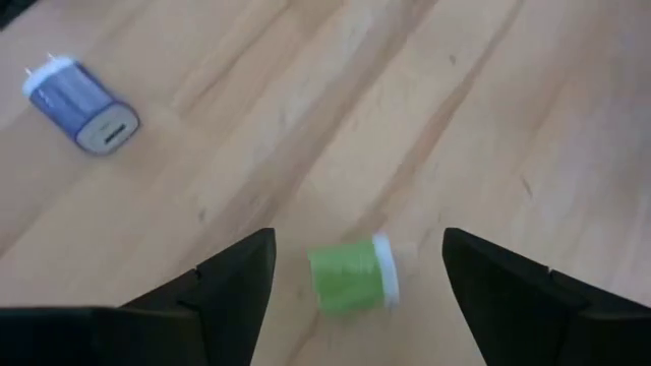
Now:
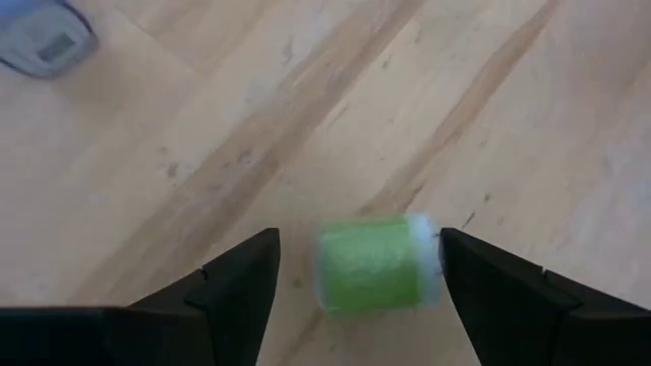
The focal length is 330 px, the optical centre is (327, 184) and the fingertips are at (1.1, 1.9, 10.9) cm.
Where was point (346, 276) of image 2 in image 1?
[332, 283]
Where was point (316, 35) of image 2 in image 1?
[302, 106]
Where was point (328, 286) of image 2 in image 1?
[320, 293]
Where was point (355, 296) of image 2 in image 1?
[341, 298]
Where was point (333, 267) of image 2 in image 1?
[323, 277]
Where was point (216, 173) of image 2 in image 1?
[234, 215]
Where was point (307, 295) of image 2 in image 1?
[308, 303]
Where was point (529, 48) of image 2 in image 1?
[463, 102]
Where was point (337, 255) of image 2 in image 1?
[326, 270]
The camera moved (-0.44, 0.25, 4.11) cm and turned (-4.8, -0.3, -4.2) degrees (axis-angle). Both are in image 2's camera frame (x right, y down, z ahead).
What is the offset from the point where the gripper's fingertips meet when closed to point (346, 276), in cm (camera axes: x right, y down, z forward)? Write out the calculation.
In image 1: (332, 283)
Lens distortion: small
Corrected for the turn = (332, 283) rotated by (4.8, 0.3, 4.2) degrees = (327, 254)
Shift in y = 254 - 276 = -22 px
Pixels from centre = 254 - 184 = 70 px
Depth = (focal length * move down - pixels from centre * move ahead) / shift = (330 * 0.25 - 70 * 4.11) / (-22) = (82.5 - 287.7) / (-22) = -205.2 / (-22) = 9.3 cm
Right of the camera = (x - centre x) * depth / focal length = (346 - 327) * 9.3 / 330 = 0.5 cm
Down from the camera = (y - centre y) * depth / focal length = (276 - 184) * 9.3 / 330 = 2.6 cm
Offset = (right, down, depth) - fingertips = (0.5, 2.6, 9.3) - (1.1, 1.9, 10.9) = (-0.6, 0.7, -1.6) cm
Between the fingers? yes
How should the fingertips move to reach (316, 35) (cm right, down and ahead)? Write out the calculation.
In image 1: (302, 106)
Lens distortion: small
Corrected for the turn = (302, 106) rotated by (4.8, 0.3, 4.2) degrees = (310, 75)
Shift in y = 75 - 35 = 40 px
Pixels from centre = 75 - 184 = -109 px
Depth = (focal length * move down - pixels from centre * move ahead) / shift = (330 * 0.25 - (-109) * 4.11) / 40 = (82.5 - (-447.99)) / 40 = 530.49 / 40 = 13.3 cm
Right of the camera = (x - centre x) * depth / focal length = (316 - 327) * 13.3 / 330 = -0.4 cm
Down from the camera = (y - centre y) * depth / focal length = (35 - 184) * 13.3 / 330 = -6.0 cm
Offset = (right, down, depth) - fingertips = (-0.4, -6.0, 13.3) - (1.1, 1.9, 10.9) = (-1.5, -7.9, 2.4) cm
Between the fingers? no
